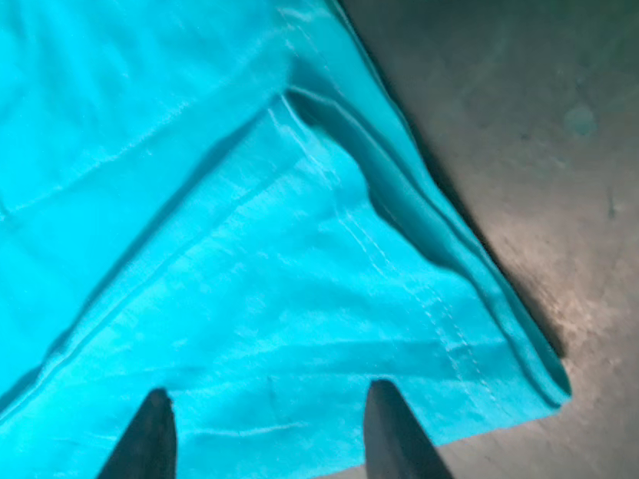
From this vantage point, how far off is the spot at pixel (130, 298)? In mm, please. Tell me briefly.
Depth: 203 mm.

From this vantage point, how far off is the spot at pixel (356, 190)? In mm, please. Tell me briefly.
Depth: 157 mm.

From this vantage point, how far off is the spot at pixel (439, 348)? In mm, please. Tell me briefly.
Depth: 178 mm.

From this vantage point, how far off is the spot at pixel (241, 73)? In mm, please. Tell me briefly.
Depth: 156 mm.

